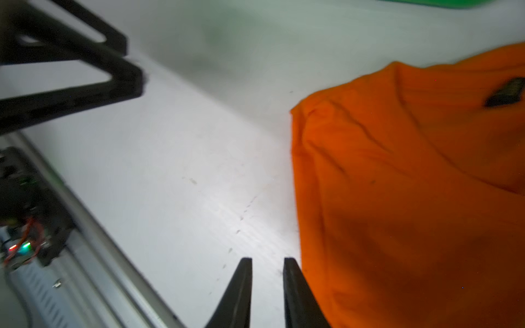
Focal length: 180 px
[request] pointing at the orange t-shirt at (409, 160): required horizontal and vertical move
Use millimetres.
[reply] Right by 104 mm, up by 30 mm.
[request] Compute the depth of the orange t-shirt in camera coordinates. Use millimetres.
[reply] 133 mm.
